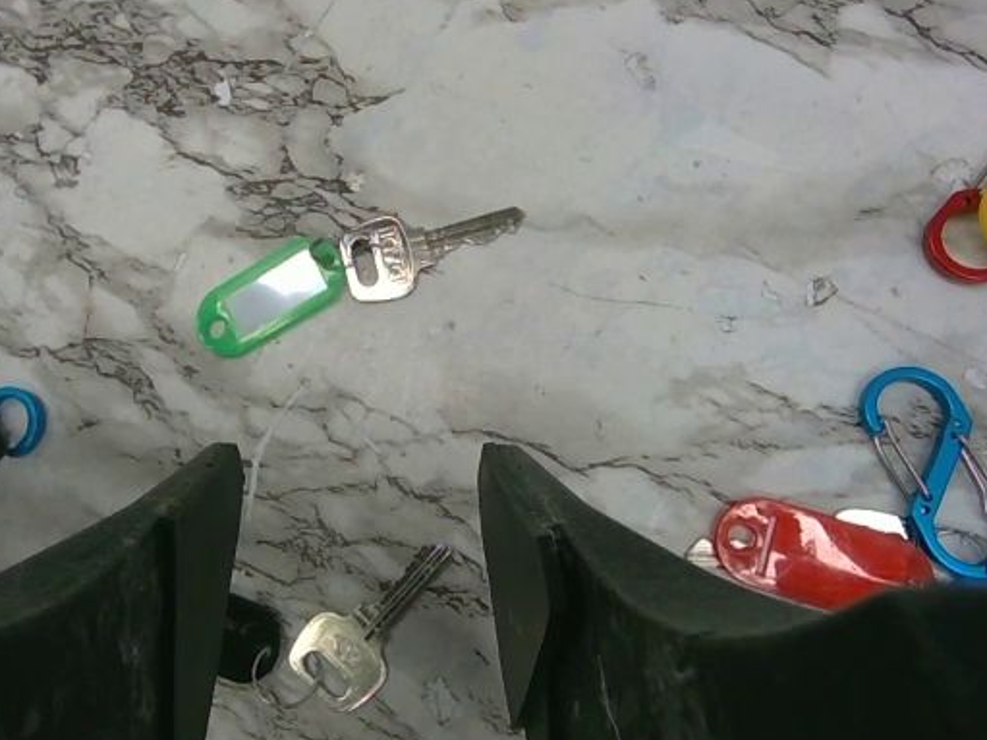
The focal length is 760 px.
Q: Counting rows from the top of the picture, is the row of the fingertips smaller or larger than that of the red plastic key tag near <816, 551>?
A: smaller
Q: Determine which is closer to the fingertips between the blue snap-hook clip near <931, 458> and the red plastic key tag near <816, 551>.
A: red plastic key tag
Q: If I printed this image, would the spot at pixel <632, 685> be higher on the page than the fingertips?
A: no
